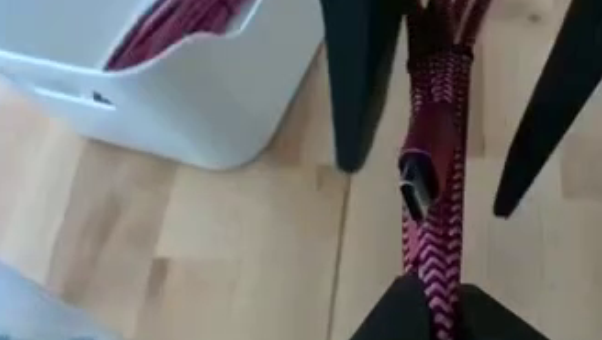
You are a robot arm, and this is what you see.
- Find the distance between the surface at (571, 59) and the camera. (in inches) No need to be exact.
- ~4 in
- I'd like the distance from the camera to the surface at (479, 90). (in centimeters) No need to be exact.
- ~26 cm
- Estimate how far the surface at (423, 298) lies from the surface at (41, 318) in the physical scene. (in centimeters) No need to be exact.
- ~19 cm
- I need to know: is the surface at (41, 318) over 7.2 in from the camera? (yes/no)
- yes
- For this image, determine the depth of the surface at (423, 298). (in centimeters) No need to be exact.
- ~9 cm
